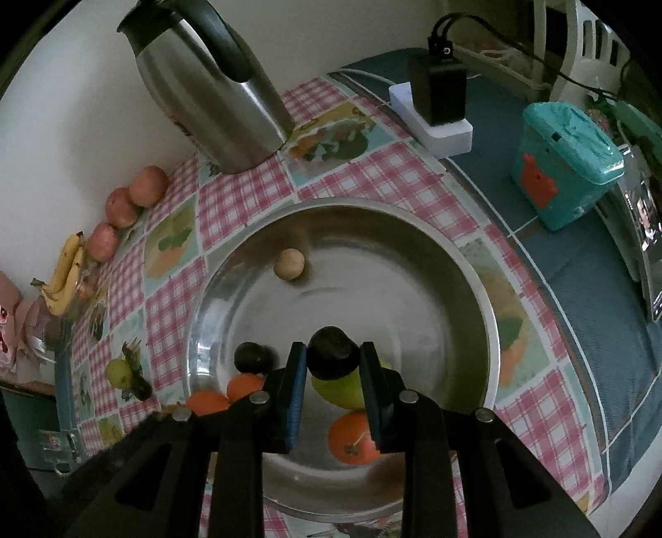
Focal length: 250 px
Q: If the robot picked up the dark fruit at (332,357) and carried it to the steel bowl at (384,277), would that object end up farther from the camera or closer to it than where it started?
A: farther
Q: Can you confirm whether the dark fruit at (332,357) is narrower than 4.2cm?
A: yes
